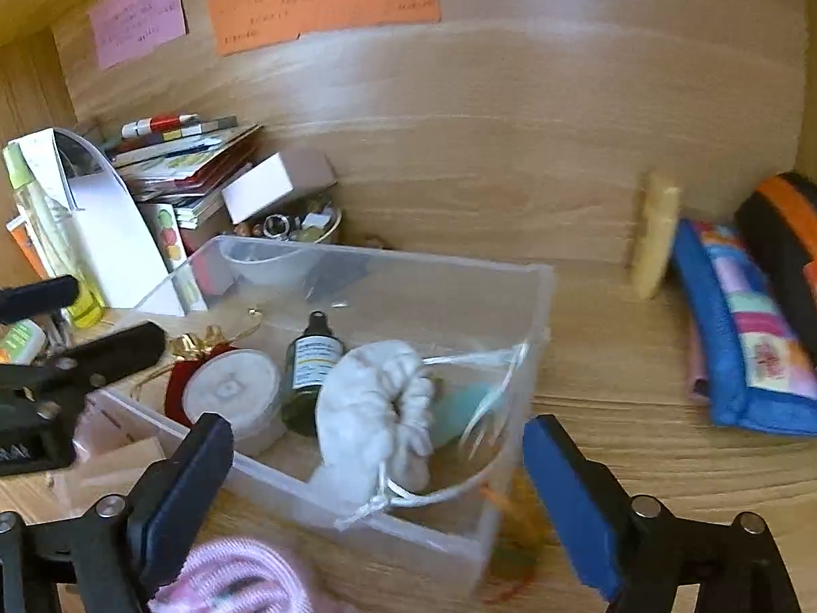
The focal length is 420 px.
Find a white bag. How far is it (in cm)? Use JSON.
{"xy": [376, 417], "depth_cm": 15.4}
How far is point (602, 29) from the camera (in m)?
0.22
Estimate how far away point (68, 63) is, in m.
0.35
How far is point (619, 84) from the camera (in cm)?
23.9
